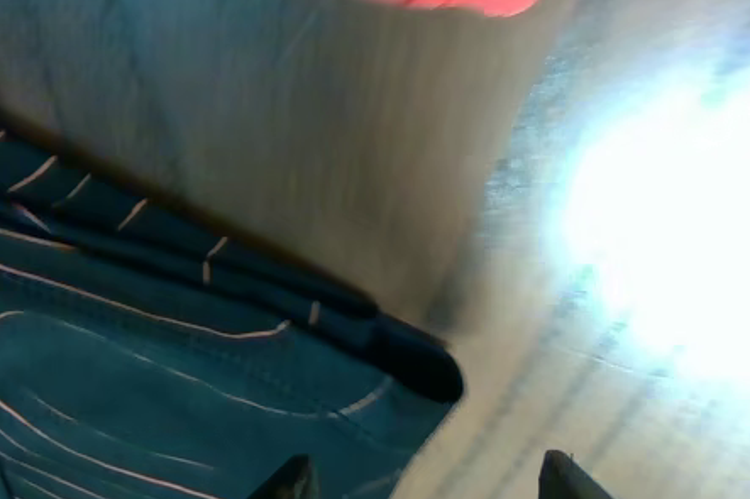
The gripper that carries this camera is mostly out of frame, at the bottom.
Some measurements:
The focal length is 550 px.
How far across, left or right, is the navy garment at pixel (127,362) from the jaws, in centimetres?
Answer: Should be 6.8 cm left.
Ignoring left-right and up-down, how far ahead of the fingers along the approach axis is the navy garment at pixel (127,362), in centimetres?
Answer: Estimated 3.4 cm.
